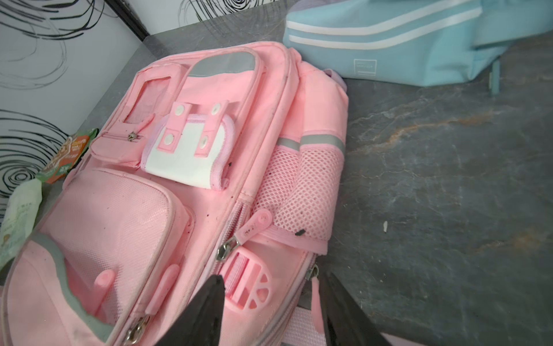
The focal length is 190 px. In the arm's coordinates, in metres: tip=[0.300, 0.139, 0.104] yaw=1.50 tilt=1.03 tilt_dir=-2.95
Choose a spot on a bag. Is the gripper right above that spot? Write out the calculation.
Bag: at (421, 42)
Where the gripper would land: (295, 283)
Error right in the picture ≈ 0.134 m
Error up in the picture ≈ 0.184 m
Picture right, in the arm's axes = (cos(yaw), sin(yaw)) = (cos(1.50), sin(1.50)) = (0.071, 0.997)
Picture up, in the arm's axes = (-sin(yaw), cos(yaw)) = (-0.997, 0.071)
Move = error right × picture right + error up × picture up = 0.134 × (0.071, 0.997) + 0.184 × (-0.997, 0.071) = (-0.174, 0.147) m
Target = tip + move = (0.300, 0.139) + (-0.174, 0.147) = (0.126, 0.286) m
Distance to move = √((-0.174)² + 0.147²) = 0.228 m
Lined up (within 0.02 m)? 0.228 ≥ 0.02, so no
